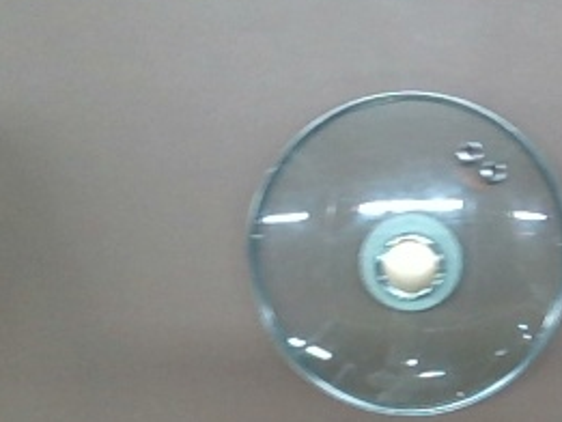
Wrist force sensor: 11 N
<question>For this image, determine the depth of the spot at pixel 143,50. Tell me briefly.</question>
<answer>63.2 centimeters or so.</answer>
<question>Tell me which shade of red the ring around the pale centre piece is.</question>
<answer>It isn't red; it's teal.</answer>
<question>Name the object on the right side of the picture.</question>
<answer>It is a see-through glass lid.</answer>
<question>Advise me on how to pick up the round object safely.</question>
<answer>Grip it gently by the raised piece in the middle and avoid knocking its edge, as it could break.</answer>
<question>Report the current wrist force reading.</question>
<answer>11 N</answer>
